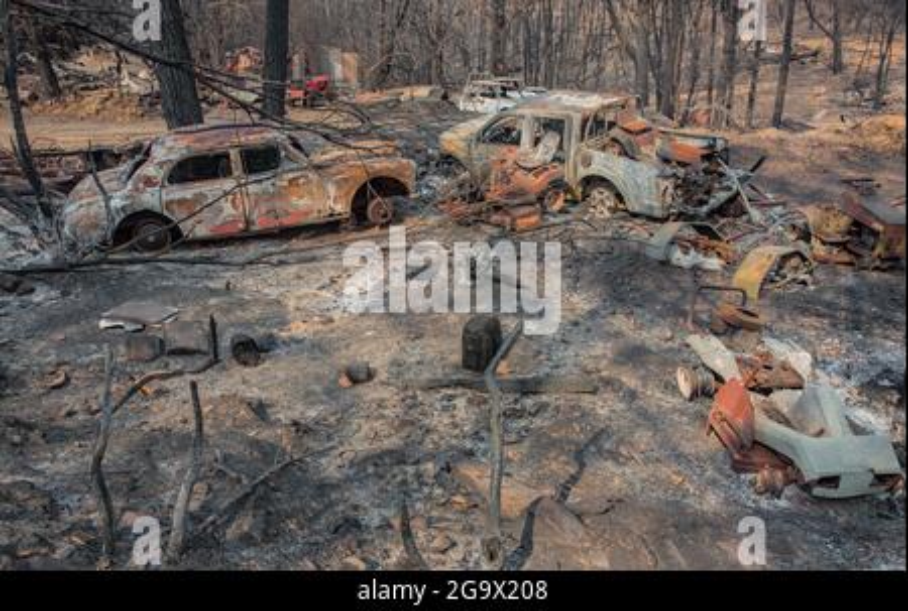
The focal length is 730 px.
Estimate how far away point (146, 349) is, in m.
7.12
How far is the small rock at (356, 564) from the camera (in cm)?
435.0
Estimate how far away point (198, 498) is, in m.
4.95
